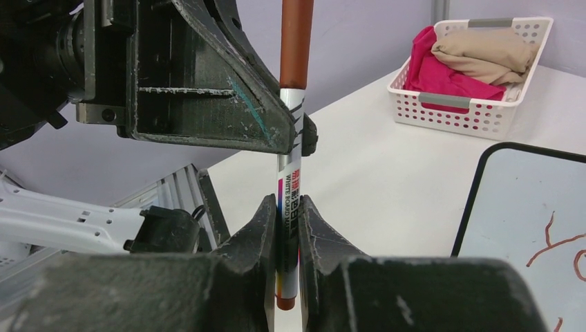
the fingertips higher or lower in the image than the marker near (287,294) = higher
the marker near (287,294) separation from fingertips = 4.3 cm
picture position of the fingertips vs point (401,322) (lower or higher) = higher
